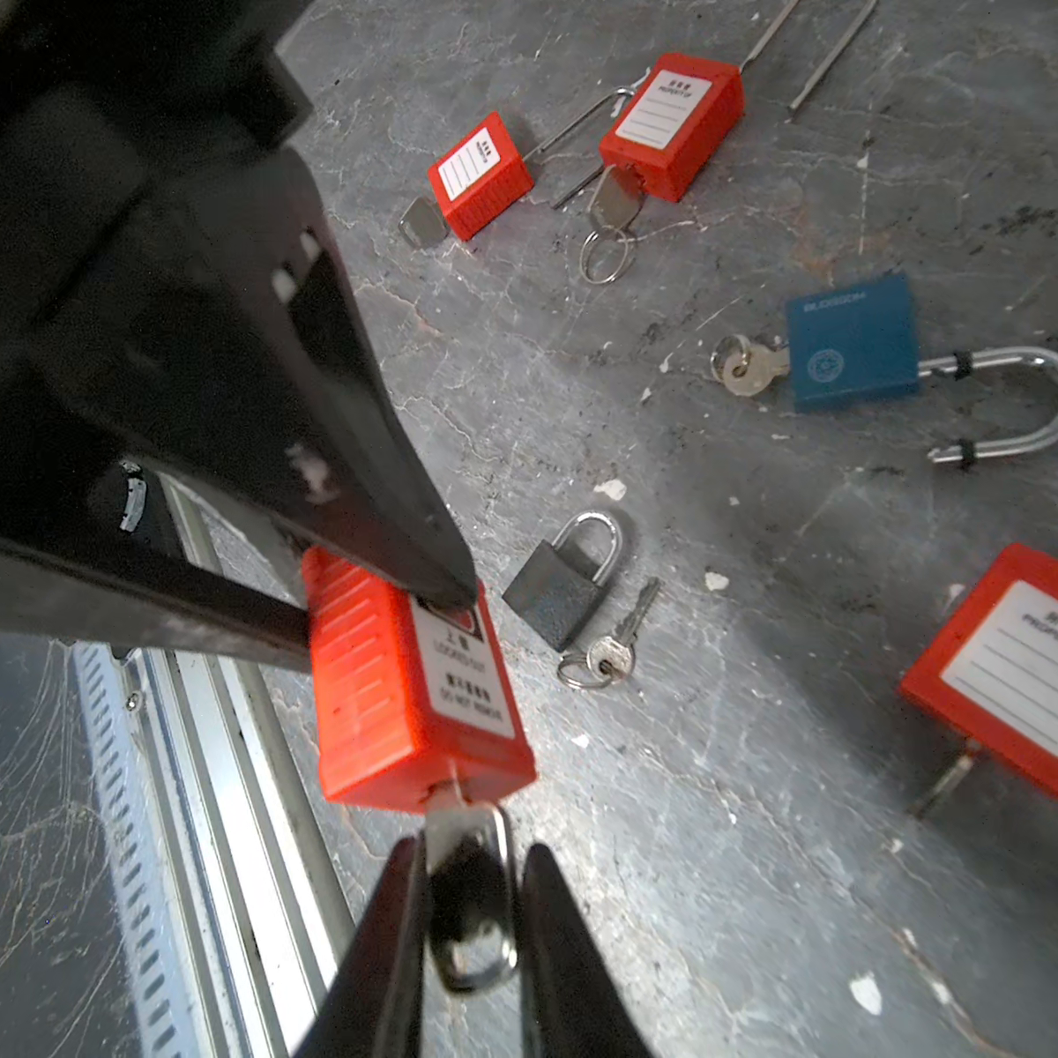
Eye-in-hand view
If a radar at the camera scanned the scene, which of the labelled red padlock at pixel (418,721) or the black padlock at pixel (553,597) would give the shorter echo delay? the labelled red padlock
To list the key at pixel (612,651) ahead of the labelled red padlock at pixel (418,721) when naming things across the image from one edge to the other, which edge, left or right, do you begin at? right
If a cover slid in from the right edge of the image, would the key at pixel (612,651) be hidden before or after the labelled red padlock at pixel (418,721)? before
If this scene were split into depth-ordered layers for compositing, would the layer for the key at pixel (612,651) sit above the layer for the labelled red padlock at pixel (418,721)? no
